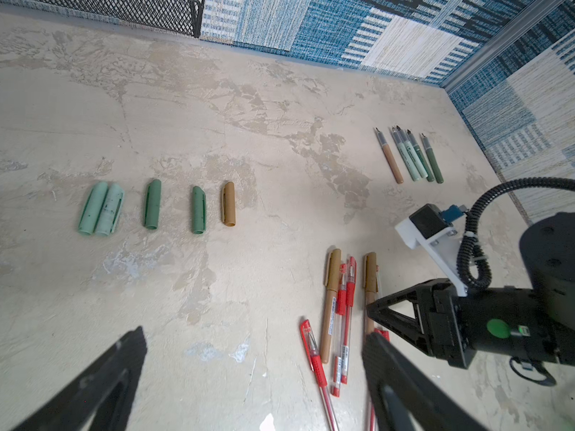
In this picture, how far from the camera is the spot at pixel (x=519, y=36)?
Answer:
0.691 meters
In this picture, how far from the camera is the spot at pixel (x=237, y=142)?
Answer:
0.365 meters
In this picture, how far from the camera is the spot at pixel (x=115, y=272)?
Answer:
0.233 meters
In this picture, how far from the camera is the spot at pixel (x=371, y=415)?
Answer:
0.309 meters
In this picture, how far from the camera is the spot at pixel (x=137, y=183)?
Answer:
0.274 meters
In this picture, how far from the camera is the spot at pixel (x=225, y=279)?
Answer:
0.284 meters
